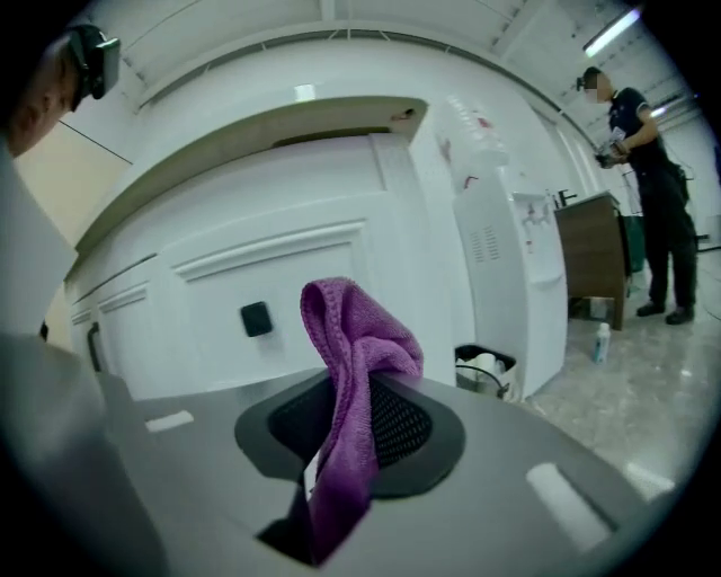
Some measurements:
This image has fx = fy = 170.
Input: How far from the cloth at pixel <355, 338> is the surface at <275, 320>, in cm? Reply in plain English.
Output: Taking depth into account, the surface at <275, 320> and the cloth at pixel <355, 338> are 11.3 centimeters apart.
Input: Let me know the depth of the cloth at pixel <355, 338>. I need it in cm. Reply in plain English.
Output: The distance from the camera to the cloth at pixel <355, 338> comes out to 8.6 centimeters.
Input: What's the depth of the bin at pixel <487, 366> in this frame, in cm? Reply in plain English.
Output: Along the camera's viewing axis, the bin at pixel <487, 366> is 45.0 centimeters out.
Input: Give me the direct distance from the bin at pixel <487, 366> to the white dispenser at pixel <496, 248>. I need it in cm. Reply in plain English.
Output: As the crow flies, the bin at pixel <487, 366> to the white dispenser at pixel <496, 248> is 41.1 centimeters.
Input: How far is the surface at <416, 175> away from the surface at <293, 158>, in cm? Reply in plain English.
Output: A straight line from the surface at <416, 175> to the surface at <293, 158> would be 15.3 centimeters long.
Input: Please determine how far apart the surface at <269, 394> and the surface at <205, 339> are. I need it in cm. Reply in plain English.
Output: The vector from the surface at <269, 394> to the surface at <205, 339> has a length of 16.5 centimeters.
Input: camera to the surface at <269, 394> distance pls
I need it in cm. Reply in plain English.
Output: From where the picture was taken, the surface at <269, 394> is about 6.0 centimeters away.
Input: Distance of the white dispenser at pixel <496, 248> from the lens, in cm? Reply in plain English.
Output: The white dispenser at pixel <496, 248> is at a depth of 50.8 centimeters.
